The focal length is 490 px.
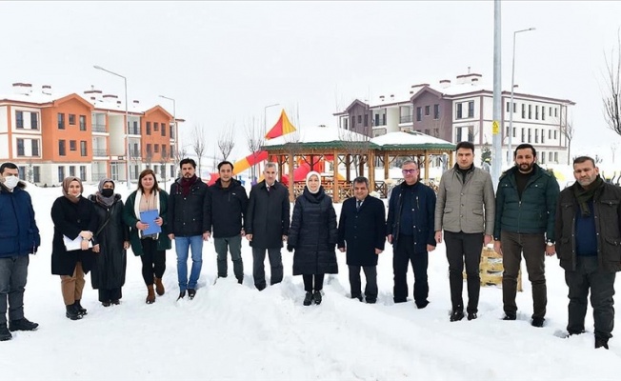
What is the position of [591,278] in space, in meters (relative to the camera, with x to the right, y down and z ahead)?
(2.72, 0.85, 4.75)

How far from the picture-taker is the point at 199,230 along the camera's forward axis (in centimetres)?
695

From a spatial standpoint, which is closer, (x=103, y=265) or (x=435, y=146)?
(x=103, y=265)

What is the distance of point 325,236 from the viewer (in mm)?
6562

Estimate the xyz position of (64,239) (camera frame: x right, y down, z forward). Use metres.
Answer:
(-3.16, 0.63, 6.33)

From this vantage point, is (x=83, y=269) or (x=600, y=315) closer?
(x=600, y=315)

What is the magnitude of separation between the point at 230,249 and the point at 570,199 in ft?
14.5

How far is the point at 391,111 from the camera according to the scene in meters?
57.2

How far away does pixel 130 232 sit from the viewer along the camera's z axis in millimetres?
7027

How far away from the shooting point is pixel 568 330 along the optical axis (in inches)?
196

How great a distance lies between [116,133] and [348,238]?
171 feet

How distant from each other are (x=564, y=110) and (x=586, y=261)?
55.9 metres

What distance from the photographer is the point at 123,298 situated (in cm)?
732

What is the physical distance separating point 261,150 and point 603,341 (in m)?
20.7

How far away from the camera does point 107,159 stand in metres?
51.1

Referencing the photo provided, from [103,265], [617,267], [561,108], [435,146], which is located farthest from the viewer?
[561,108]

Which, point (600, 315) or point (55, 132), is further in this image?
point (55, 132)

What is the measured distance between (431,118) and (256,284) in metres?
47.1

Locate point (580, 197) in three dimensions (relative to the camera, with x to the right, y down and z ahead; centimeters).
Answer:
(260, 7, 474)

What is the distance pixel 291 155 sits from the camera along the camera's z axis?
66.5 ft

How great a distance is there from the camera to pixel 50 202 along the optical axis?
20266 mm

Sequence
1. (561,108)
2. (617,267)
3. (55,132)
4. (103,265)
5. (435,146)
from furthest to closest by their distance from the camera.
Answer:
(561,108) → (55,132) → (435,146) → (103,265) → (617,267)

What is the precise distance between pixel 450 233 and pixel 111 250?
179 inches
